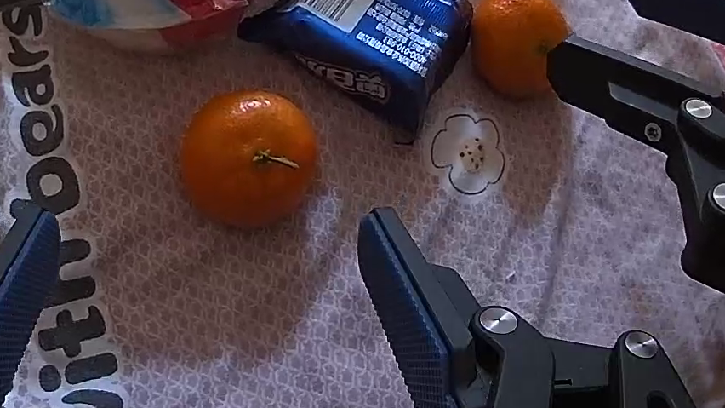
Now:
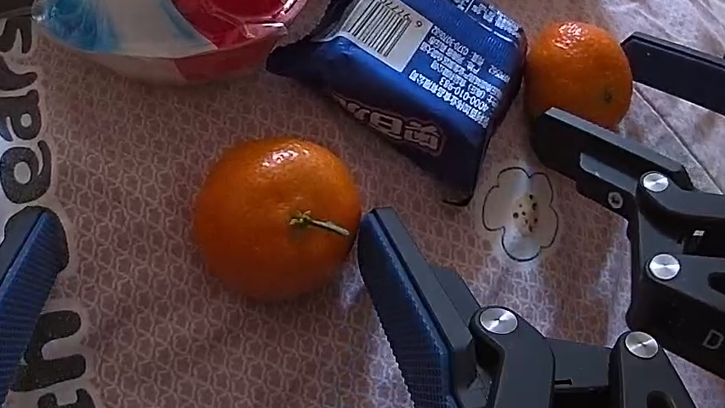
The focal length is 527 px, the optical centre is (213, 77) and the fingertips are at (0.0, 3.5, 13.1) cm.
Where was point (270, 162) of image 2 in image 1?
[237, 111]
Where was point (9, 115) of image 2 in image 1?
[27, 86]
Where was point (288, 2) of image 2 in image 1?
out of view
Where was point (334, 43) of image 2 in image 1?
[294, 13]
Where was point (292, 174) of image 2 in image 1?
[255, 119]
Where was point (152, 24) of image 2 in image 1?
[140, 2]
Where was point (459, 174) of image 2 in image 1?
[404, 117]
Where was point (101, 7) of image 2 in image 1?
out of view
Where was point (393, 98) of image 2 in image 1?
[343, 55]
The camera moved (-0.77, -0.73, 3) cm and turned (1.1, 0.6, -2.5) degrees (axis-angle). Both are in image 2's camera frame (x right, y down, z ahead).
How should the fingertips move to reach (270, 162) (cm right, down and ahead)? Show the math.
In image 1: (237, 111)
Lens distortion: small
Corrected for the turn = (237, 111) rotated by (-1.1, -0.6, 2.5) degrees = (230, 122)
Parallax in x = 230 - 270 = -40 px
Pixels from centre = 230 - 213 = 17 px
Depth = (focal length * move right - pixels from centre * move ahead) / parallax = (527 * (-0.77) - 17 * 3) / (-40) = (-405.79 - 51) / (-40) = -456.79 / (-40) = 11.4 cm
Right of the camera = (x - centre x) * depth / focal length = (270 - 213) * 11.4 / 527 = 1.2 cm
Down from the camera = (y - centre y) * depth / focal length = (162 - 77) * 11.4 / 527 = 1.8 cm
From the fingertips = (right, down, depth) - fingertips = (1.2, 1.8, 11.4) - (0.0, 3.5, 13.1) = (1.2, -1.7, -1.7) cm
Would the fingertips close on that exact spot? no
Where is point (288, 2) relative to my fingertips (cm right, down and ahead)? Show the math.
In image 1: out of view, so can't triangulate
Depth ≈ 12.4 cm
Right of the camera = (x - centre x) * depth / focal length = (288 - 213) * 12.4 / 527 = 1.8 cm
Down from the camera = (y - centre y) * depth / focal length = (2 - 77) * 12.4 / 527 = -1.8 cm
From the fingertips = (right, down, depth) - fingertips = (1.8, -1.8, 12.4) - (0.0, 3.5, 13.1) = (1.8, -5.3, -0.7) cm
Would the fingertips close on that exact spot? no
